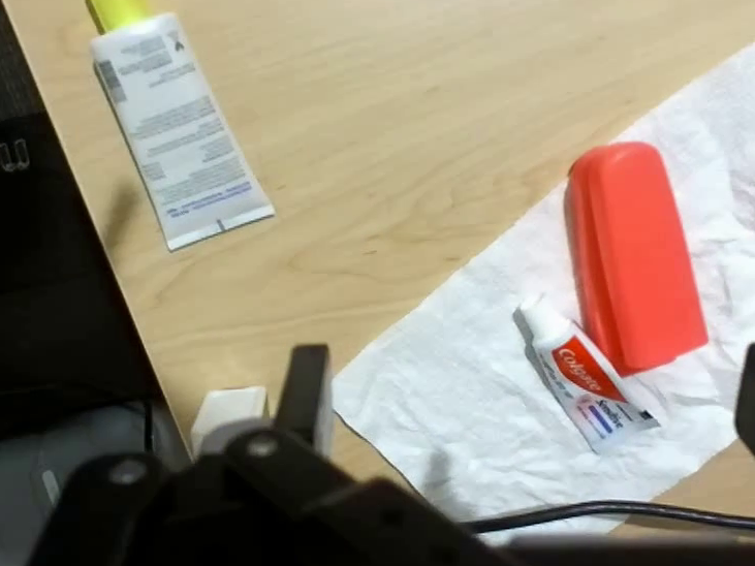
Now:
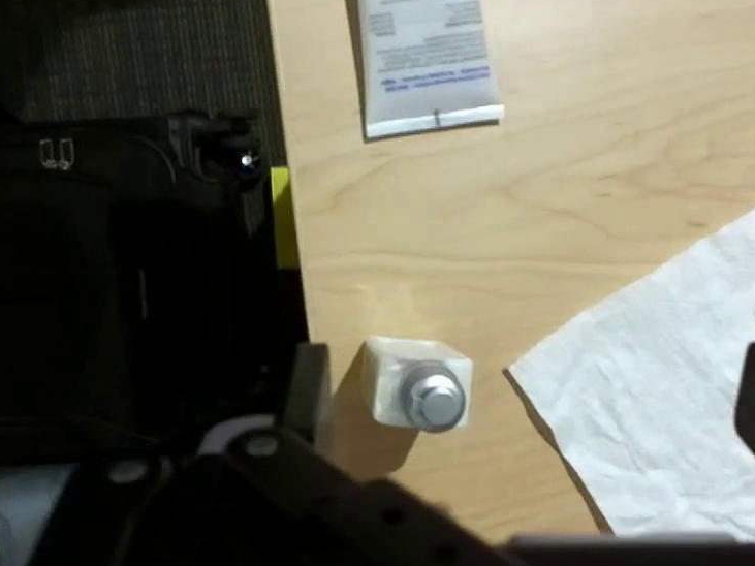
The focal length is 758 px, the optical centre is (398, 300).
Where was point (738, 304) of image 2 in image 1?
[495, 314]
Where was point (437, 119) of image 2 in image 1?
[221, 225]
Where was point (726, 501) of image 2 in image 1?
[510, 456]
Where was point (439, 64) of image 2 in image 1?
[208, 189]
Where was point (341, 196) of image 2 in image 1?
[163, 295]
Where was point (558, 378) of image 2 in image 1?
[359, 395]
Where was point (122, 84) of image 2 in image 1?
hidden
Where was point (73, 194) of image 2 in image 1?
[37, 187]
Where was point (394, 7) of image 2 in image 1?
[158, 157]
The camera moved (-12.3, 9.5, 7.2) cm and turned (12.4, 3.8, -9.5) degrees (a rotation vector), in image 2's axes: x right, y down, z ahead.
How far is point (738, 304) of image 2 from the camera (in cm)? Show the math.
Match in image 1: (495, 314)
Lens distortion: small
Without the rotation = (495, 314) rotated by (-12.4, -3.8, 9.5) degrees = (429, 492)
Shift in x = 429 − 738 = -309 px
Pixels from centre = 429 − 398 = 31 px
Depth = (focal length × move right − pixels from centre × move ahead) ÷ shift = (758 × (-12.3) − 31 × 7.2) ÷ (-309) = (-9323.4 − 223.2) ÷ (-309) = -9546.6 ÷ (-309) = 30.9 cm
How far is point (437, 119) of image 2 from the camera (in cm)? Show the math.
Match in image 1: (221, 225)
Lens distortion: small
Without the rotation = (221, 225) rotated by (-12.4, -3.8, 9.5) degrees = (169, 356)
Shift in x = 169 − 437 = -268 px
Pixels from centre = 169 − 398 = -229 px
Depth = (focal length × move right − pixels from centre × move ahead) ÷ shift = (758 × (-12.3) − (-229) × 7.2) ÷ (-268) = (-9323.4 − (-1648.8)) ÷ (-268) = -7674.6 ÷ (-268) = 28.6 cm
